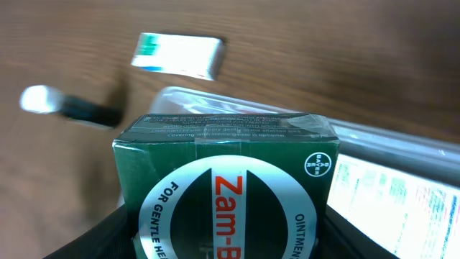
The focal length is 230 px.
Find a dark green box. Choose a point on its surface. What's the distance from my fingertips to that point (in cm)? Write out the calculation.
Where the fingertips would meet: at (227, 214), depth ≈ 9.5 cm
Dark green box: at (226, 173), depth ≈ 6.6 cm
Forward = object depth − fingertip depth = 6.6 − 9.5 = -2.9 cm
Right of the fingertips ≈ 0.0 cm
Down from the fingertips ≈ -2.2 cm
Straight-line distance = √(forward² + right² + down²) = √((-2.9)² + 0.0² + (-2.2)²) = 3.6 cm
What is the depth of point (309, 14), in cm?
28.5
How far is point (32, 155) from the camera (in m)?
0.430
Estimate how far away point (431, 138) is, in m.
0.217
